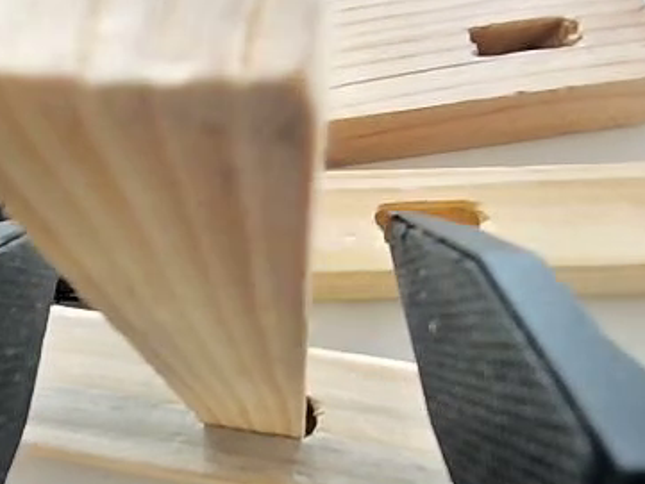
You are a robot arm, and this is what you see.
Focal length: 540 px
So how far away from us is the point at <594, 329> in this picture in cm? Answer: 6.7 cm.
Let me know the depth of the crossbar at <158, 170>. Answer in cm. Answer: 4.6 cm.
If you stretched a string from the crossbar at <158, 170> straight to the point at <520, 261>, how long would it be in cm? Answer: 5.0 cm.
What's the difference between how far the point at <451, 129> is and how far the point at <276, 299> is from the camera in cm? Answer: 12.0 cm.
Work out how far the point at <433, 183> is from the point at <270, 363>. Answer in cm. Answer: 9.7 cm.
